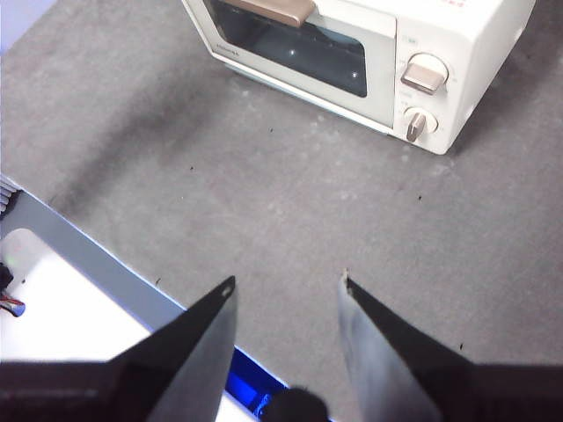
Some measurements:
Looking through the camera, the surface at (37,155) is about 24.2 inches away.
The distance between the lens and the surface at (59,286) is 20.2 inches.
Along the camera's viewing axis, the surface at (459,279) is 16.5 inches out.
From the look of it, the surface at (395,59) is 14.2 inches from the camera.
The z-distance from the camera to the surface at (135,18) is 27.4 inches.
From the viewpoint of this photo, the surface at (55,46) is 28.0 inches away.
The distance between the camera and the surface at (152,254) comes out to 20.0 inches.
